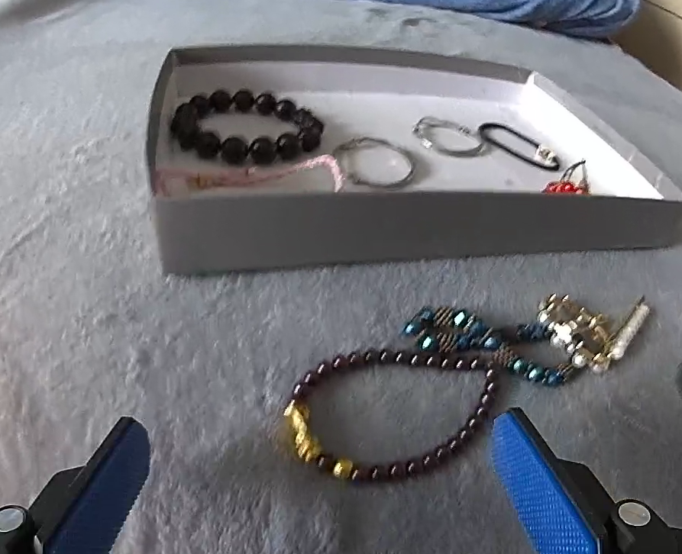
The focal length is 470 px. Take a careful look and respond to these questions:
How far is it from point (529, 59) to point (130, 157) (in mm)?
553

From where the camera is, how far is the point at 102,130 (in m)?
0.25

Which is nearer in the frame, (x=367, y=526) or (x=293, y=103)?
(x=367, y=526)

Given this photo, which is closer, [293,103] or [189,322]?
[189,322]

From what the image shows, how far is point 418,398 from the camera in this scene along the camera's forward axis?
0.483 ft

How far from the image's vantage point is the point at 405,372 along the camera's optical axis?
0.15m

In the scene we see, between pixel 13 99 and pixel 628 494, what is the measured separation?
0.42 m

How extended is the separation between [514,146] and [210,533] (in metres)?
0.29

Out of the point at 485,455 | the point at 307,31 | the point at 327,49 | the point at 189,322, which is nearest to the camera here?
the point at 485,455

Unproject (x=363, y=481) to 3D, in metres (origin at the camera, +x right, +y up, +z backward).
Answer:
(0.007, -0.057, -0.123)

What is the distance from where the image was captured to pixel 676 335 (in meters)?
0.19

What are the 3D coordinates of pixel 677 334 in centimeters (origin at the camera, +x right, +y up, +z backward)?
(16.9, -2.7, -19.1)

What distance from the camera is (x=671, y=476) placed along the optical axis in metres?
0.13

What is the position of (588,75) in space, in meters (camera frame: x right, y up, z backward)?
(0.375, 0.307, -0.595)

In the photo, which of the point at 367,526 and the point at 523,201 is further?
the point at 523,201

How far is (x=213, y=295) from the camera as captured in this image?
0.17m

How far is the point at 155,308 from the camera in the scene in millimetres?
157

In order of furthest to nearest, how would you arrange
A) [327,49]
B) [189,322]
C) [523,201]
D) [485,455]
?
[327,49]
[523,201]
[189,322]
[485,455]

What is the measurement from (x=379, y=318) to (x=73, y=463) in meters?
0.11

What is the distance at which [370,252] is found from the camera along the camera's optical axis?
0.18 m

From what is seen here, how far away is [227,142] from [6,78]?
0.848 feet

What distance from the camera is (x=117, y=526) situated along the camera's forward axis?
81mm

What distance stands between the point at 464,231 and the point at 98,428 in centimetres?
15.3
